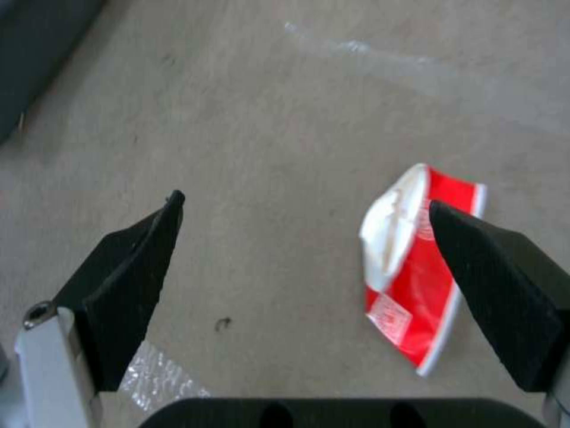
How far into the scene is the spot at (269, 305), counting from the camera?
[A] 326 millimeters [B] 555 millimeters
[A]
In this image, which is closer: the spot at (367, 189) or the spot at (74, 255)?
[A] the spot at (74, 255) [B] the spot at (367, 189)
[B]
Is the spot at (250, 322) more than 210 millimeters from where the picture was taken?
[A] Yes [B] No
[A]
How far off is the spot at (405, 100) from whoever took this picture?
[A] 381 millimeters [B] 650 millimeters
[A]
